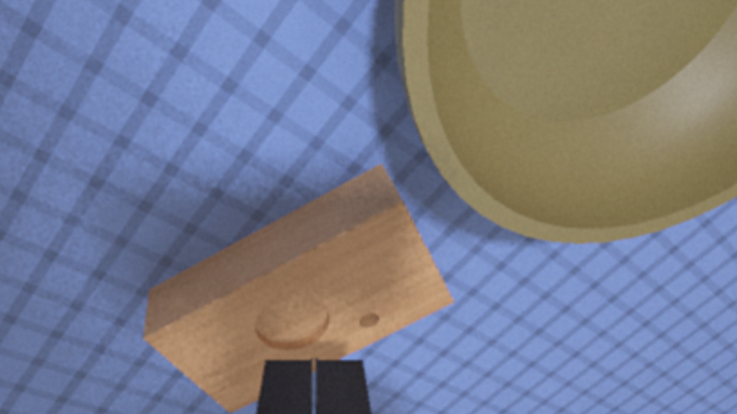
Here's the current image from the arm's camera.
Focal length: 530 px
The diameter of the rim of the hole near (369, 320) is 0.6cm.
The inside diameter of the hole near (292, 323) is 2.3cm.
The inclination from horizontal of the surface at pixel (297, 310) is 0 degrees.
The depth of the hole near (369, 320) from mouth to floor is 0.5cm.
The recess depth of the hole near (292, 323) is 0.3cm.
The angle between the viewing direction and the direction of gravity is 36 degrees.
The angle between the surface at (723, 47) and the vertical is 55 degrees.
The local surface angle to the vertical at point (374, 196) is 0 degrees.
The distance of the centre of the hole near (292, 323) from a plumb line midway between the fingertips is 0.6cm.
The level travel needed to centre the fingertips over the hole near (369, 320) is 2.3cm.
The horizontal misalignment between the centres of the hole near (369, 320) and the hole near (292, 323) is 2.4cm.
